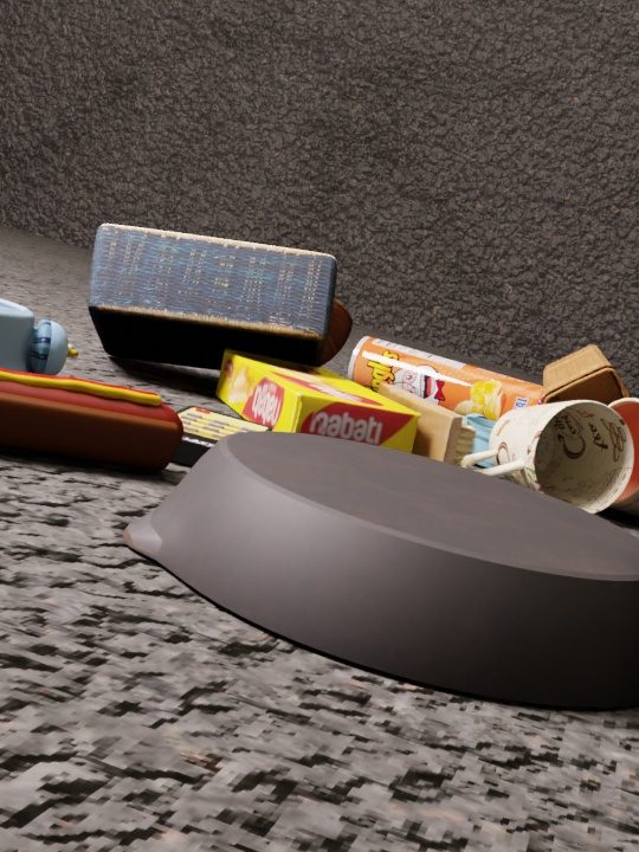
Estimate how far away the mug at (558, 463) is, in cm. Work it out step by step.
Edges: (495, 422), (631, 472)
Actual span across the view ~ 10.6 cm
Apparent span = sqrt((631 - 495)**2 + (472 - 422)**2) = 145 px
Focal length ~ 1090 px
Distance from the camera = focal length * actual span / apparent span = 1090 * 10.6 / 145 = 79.7 cm
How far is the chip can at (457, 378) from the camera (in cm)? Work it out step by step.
Edges: (352, 350), (537, 404)
Actual span across the view ~ 20.5 cm
Apparent span = sqrt((537 - 352)**2 + (404 - 350)**2) = 193 px
Distance from the camera = focal length * actual span / apparent span = 1090 * 20.5 / 193 = 115.8 cm
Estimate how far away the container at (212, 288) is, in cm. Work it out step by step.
Edges: (88, 284), (332, 316)
Actual span across the view ~ 20.2 cm
Apparent span = sqrt((332 - 88)**2 + (316 - 284)**2) = 246 px
Distance from the camera = focal length * actual span / apparent span = 1090 * 20.2 / 246 = 89.5 cm
